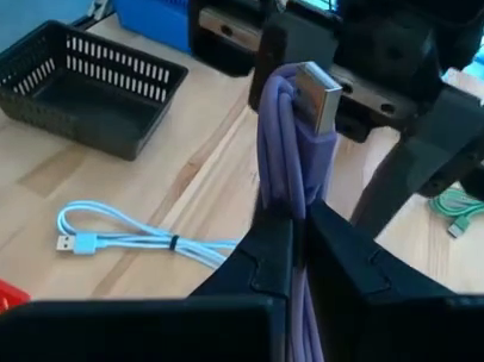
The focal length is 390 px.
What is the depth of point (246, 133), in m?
0.435
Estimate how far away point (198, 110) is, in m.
0.440
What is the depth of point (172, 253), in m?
0.320
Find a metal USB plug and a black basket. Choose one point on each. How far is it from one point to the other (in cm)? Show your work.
Metal USB plug: pixel (320, 89), depth ≈ 9.3 cm
Black basket: pixel (79, 86), depth ≈ 41.1 cm
Offset across the image ≈ 21.7 cm
Depth offset = 41.1 − 9.3 = 31.8 cm
Total distance = √(offset across the image² + depth offset²) = √(21.7² + 31.8²) = 38.5 cm
